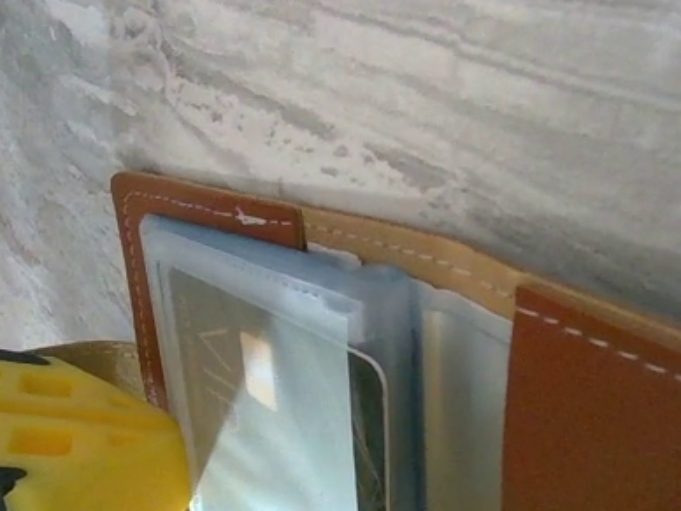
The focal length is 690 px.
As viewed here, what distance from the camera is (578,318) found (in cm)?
6.5

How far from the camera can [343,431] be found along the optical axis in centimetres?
9.1

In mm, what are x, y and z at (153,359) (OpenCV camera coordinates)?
(-39, 22, 144)

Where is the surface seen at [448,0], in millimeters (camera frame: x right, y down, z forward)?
(12, -29, 79)

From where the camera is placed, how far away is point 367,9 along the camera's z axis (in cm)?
8.8

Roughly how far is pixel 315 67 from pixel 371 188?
1.9cm

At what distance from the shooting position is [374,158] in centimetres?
9.3

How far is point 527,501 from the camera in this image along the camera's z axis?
0.074 meters

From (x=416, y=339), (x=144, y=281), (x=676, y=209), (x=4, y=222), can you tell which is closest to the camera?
(x=676, y=209)

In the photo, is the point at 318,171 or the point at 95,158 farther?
the point at 95,158

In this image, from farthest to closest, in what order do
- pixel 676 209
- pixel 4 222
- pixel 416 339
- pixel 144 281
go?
pixel 4 222
pixel 144 281
pixel 416 339
pixel 676 209

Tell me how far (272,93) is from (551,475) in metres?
0.067

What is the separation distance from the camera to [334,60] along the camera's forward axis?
0.309 ft

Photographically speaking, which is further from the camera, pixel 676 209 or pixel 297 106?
pixel 297 106

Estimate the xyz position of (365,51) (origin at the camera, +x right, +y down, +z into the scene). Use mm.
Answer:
(3, -26, 90)

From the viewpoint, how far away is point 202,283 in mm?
113

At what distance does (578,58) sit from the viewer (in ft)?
0.226

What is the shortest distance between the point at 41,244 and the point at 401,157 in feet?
0.464

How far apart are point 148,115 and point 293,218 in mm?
49

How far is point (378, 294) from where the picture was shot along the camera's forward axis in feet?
0.276

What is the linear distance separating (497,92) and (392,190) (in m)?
0.021

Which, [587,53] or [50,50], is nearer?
[587,53]
